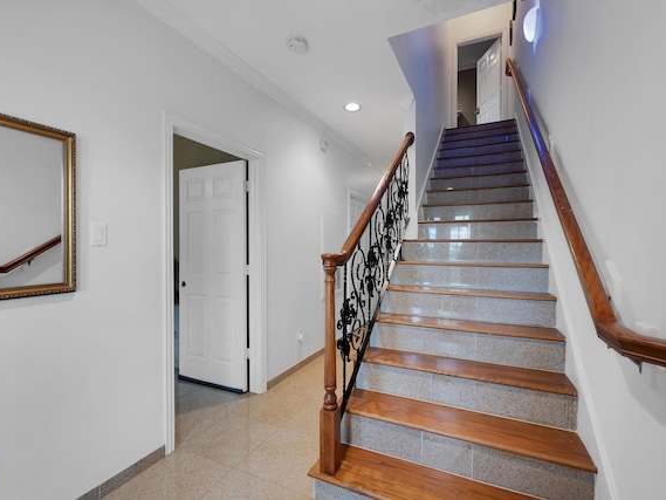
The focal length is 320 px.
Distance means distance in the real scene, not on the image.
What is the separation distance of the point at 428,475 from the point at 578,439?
26.6 inches

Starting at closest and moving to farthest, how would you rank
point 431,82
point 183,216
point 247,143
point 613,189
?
point 613,189 < point 247,143 < point 183,216 < point 431,82

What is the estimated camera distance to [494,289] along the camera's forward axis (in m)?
2.21

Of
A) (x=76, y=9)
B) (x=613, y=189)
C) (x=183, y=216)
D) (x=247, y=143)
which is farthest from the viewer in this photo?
(x=183, y=216)

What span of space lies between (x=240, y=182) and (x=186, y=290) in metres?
1.17

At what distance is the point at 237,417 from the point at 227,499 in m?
0.79

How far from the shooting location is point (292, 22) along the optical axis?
199cm

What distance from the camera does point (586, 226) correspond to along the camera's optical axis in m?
1.42

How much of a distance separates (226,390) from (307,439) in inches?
41.8

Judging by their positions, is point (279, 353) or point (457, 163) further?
point (457, 163)

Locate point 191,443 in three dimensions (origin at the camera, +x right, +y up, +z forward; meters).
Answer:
(-0.90, -1.23, 2.09)

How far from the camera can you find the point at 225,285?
9.30 feet

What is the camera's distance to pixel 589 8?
146cm

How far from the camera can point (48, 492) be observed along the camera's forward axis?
4.79 ft

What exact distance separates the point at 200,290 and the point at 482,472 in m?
2.52

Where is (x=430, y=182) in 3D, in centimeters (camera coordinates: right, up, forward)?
(115, 80, 373)

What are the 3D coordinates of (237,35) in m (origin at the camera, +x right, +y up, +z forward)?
(-0.62, 1.39, 2.11)

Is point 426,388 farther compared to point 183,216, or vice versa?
point 183,216

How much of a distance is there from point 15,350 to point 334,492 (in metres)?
1.48

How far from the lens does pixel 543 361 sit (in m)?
1.69

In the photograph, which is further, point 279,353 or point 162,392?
point 279,353

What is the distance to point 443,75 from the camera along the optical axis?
456cm

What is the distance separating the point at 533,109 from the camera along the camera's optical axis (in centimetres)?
265
